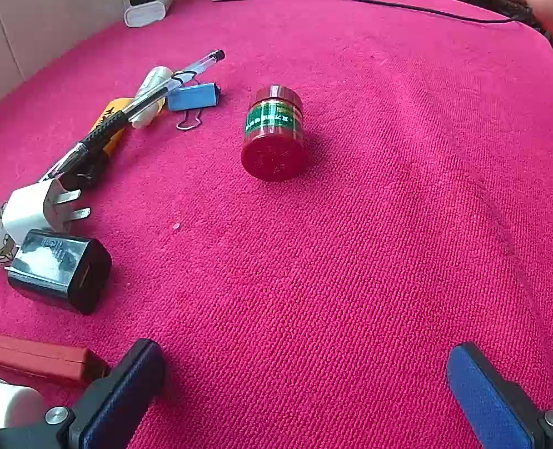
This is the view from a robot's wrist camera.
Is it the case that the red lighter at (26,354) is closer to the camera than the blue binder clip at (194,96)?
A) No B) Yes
B)

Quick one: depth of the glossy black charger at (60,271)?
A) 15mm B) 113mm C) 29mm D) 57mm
B)

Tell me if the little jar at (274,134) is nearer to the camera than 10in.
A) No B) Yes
B)

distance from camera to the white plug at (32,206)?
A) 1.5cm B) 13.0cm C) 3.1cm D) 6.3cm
B)

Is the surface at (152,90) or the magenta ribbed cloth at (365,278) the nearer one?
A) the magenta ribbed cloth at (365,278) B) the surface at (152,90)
A)

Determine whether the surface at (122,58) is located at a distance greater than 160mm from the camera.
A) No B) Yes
B)

